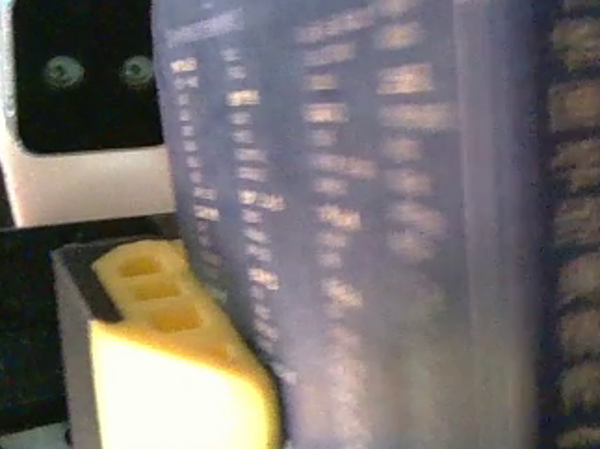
* **distance from camera to point (286, 282):** 4.2 inches
* **depth of point (246, 423):** 5.0 inches
* **depth to point (231, 188):** 5.0 inches
* **point (190, 73) or point (38, 25) farther away:** point (38, 25)
* **camera-to-point (259, 171) distance:** 4.4 inches
* **true distance point (259, 171) to point (350, 266):** 1.3 inches
* **point (350, 266) depth (from camera):** 3.4 inches
* **spatial distance point (246, 423) to point (231, 188):** 1.6 inches
